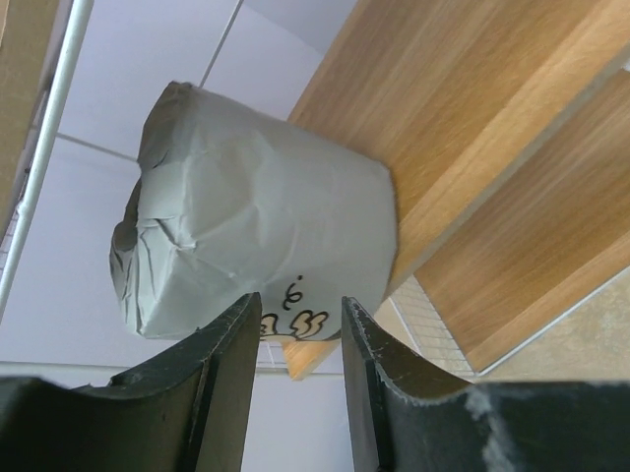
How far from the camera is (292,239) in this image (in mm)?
161

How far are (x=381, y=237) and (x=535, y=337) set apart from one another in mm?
261

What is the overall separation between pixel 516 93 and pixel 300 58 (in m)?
0.412

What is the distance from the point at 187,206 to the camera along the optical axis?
13.6 cm

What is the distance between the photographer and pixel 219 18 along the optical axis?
445 mm

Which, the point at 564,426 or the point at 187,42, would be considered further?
the point at 187,42

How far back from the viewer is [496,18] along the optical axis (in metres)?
0.177

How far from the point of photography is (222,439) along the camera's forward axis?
8.8 cm

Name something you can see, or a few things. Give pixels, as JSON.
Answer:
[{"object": "pale grey printed roll", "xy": [256, 236]}]

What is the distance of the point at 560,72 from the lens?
5.85 inches

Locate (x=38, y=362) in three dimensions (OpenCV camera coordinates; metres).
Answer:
(-0.240, 0.105, 0.323)

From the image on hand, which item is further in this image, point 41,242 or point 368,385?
point 41,242

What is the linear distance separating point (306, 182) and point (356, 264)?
4.7cm

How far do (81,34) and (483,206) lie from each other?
0.409 meters

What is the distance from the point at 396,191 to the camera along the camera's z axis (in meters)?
0.208

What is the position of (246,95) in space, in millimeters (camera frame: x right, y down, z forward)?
(-91, -175, 468)

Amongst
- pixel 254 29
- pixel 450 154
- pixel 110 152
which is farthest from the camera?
pixel 254 29

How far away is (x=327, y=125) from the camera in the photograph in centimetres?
27.6
